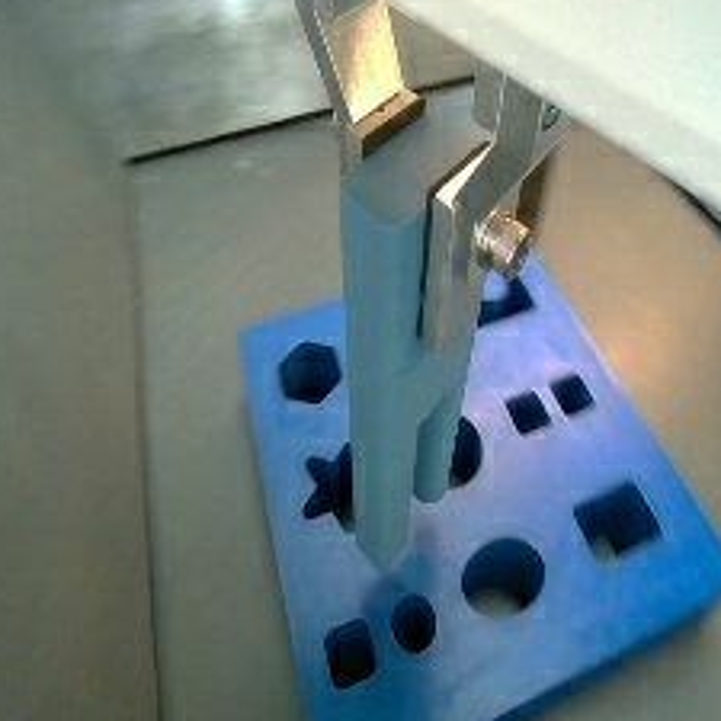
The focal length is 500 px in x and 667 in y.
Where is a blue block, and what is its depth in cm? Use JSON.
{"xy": [565, 543], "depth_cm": 27.1}
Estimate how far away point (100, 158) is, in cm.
50.0
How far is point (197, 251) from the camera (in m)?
0.466
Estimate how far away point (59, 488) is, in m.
0.288
